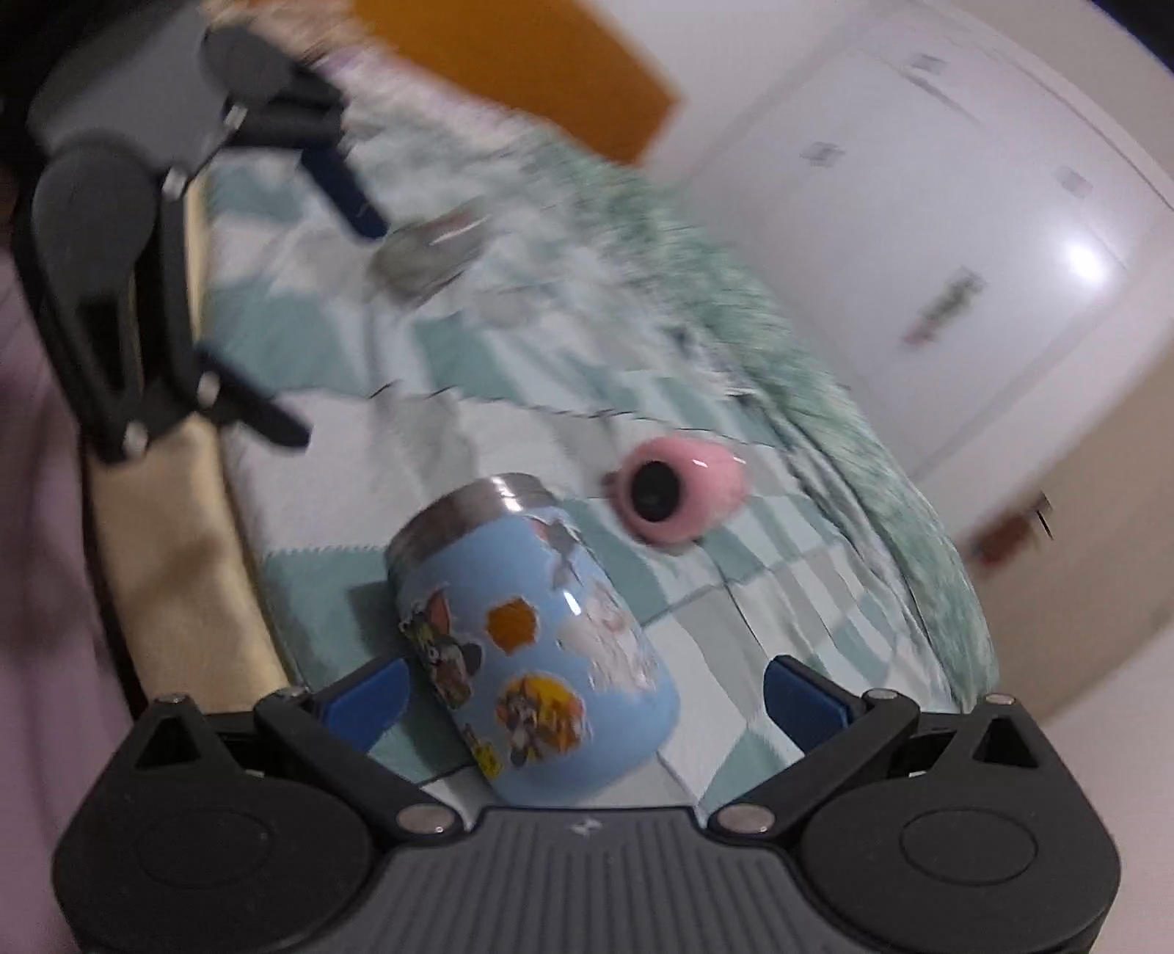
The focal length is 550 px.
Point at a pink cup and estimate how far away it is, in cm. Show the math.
Location: (679, 485)
Edge pixels: (651, 440), (707, 531)
Span in the image = √((707 - 651)² + (531 - 440)²) = 107 px
Real span ≈ 7.9 cm
Distance from the camera = focal length × real span / span in the image = 550 × 7.9 / 107 = 40.6 cm
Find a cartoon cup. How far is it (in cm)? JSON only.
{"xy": [556, 690], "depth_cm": 17.0}
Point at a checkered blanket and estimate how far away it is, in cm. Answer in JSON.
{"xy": [544, 362], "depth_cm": 49.1}
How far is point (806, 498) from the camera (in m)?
0.851
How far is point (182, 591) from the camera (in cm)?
15.5
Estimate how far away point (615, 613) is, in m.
0.191
